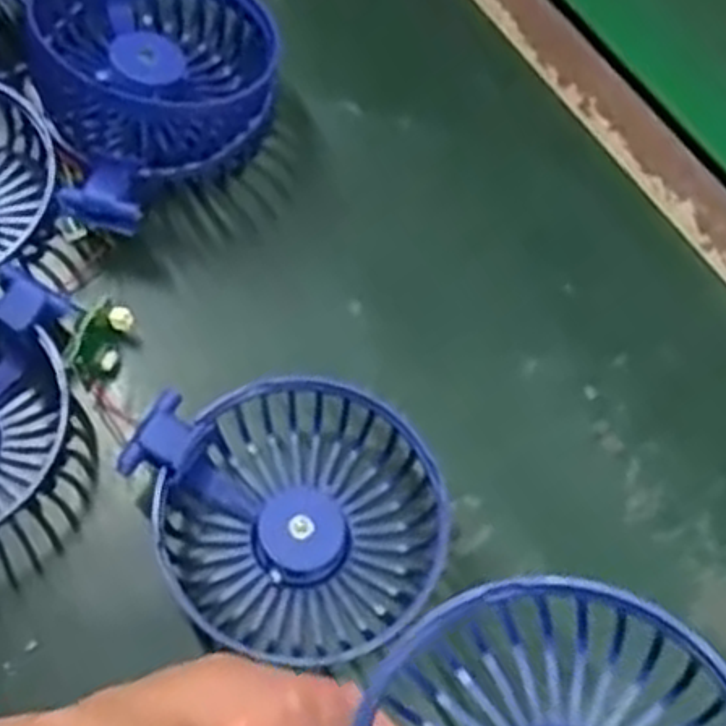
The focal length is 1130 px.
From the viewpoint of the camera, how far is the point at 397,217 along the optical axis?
42.6 centimetres

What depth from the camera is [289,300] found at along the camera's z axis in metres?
0.415

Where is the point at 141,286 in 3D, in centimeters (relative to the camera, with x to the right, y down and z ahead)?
(-8.3, -2.9, 41.6)

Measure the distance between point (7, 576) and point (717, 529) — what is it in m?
0.236

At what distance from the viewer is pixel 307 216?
1.405 feet

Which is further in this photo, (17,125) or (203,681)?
(17,125)

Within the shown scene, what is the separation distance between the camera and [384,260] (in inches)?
16.54

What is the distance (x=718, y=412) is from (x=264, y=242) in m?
0.170

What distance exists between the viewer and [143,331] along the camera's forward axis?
1.360 feet

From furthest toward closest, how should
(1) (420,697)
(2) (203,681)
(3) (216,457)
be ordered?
(3) (216,457) → (1) (420,697) → (2) (203,681)

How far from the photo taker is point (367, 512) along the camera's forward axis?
375 millimetres

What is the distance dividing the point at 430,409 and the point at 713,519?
0.320ft

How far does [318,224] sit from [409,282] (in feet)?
0.138

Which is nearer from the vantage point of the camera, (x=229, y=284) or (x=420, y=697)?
(x=420, y=697)

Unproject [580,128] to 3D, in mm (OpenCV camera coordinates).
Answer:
(82, -90, 441)

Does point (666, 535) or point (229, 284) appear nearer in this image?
point (666, 535)

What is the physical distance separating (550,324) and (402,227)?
0.065m

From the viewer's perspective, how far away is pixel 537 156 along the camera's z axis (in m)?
0.433

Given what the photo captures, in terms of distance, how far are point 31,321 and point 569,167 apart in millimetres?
205

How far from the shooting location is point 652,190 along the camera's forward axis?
17.01 inches

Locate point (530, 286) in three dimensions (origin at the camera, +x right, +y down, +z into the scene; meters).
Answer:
(0.059, -0.028, 0.415)

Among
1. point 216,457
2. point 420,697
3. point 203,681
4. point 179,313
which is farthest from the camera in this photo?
point 179,313

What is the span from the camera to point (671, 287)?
1.357 ft
